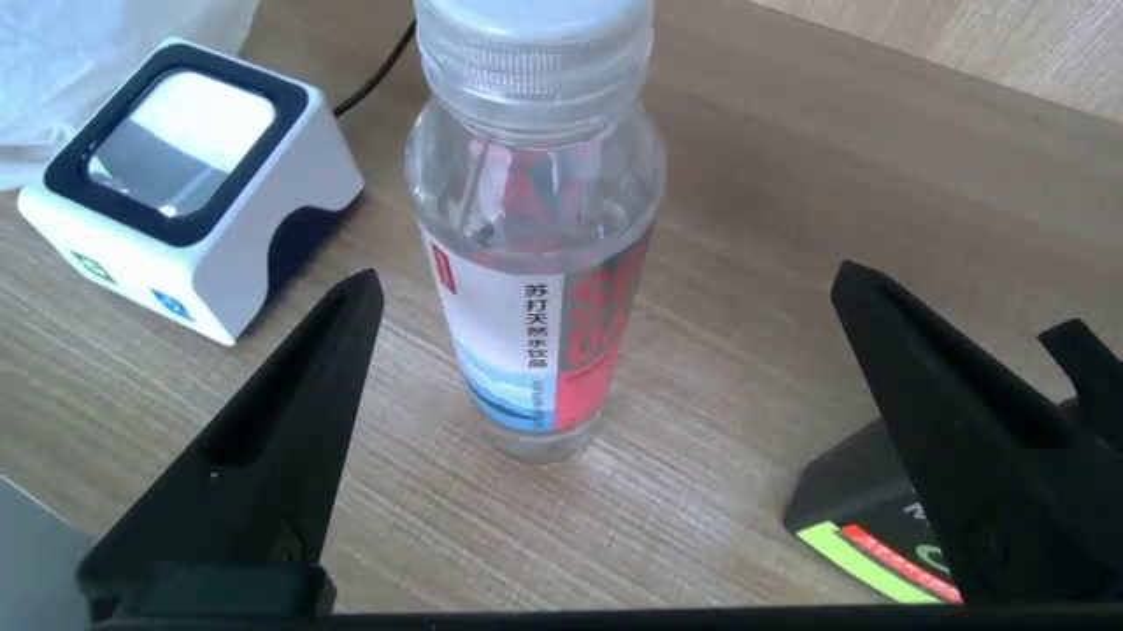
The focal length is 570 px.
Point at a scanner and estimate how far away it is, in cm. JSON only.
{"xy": [186, 184], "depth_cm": 24.9}
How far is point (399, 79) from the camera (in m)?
0.36
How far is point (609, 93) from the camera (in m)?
0.11
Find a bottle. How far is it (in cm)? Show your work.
Position in the image: (536, 228)
Endpoints: (420, 228), (651, 228)
Apparent size = 651 - 420 = 231 px
Actual size ~ 5.2 cm
Distance = focal length * actual size / apparent size = 570 * 5.2 / 231 = 12.8 cm
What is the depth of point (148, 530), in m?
0.07
